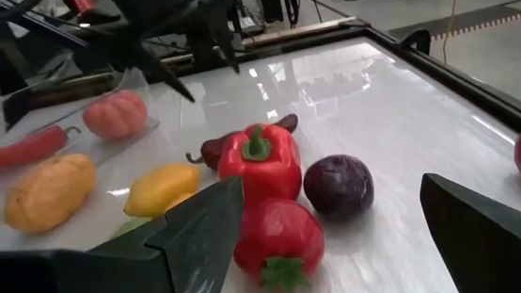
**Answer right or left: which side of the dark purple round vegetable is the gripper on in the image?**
left

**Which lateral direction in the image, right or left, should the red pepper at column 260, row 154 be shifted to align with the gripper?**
right

